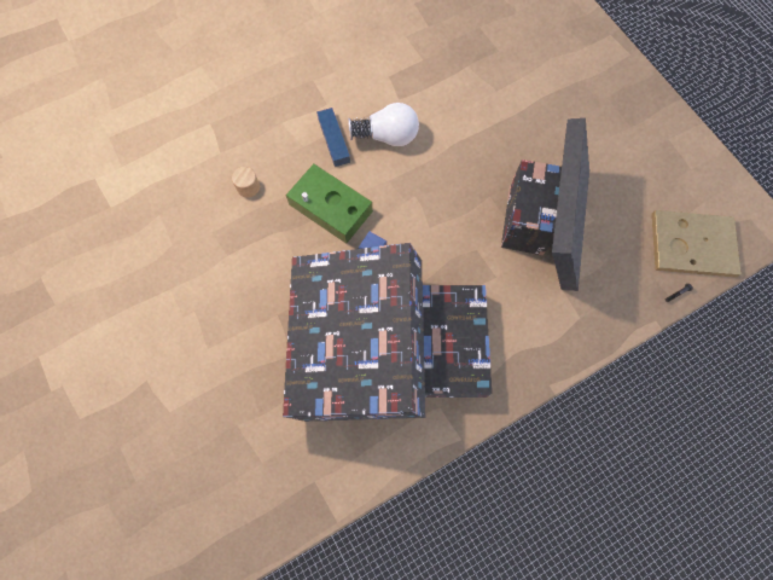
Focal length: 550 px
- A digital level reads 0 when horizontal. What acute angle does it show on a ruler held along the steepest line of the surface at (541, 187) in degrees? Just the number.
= 0
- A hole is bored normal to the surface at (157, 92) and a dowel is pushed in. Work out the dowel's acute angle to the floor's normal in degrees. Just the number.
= 0
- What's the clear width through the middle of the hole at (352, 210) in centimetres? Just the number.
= 1
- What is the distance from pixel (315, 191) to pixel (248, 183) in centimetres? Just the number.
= 7
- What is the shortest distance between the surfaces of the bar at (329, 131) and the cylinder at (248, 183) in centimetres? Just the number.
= 9
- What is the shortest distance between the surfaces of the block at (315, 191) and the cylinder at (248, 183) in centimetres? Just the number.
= 4
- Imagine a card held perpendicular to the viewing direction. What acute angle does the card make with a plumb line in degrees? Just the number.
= 71
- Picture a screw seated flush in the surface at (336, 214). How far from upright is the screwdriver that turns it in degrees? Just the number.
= 0
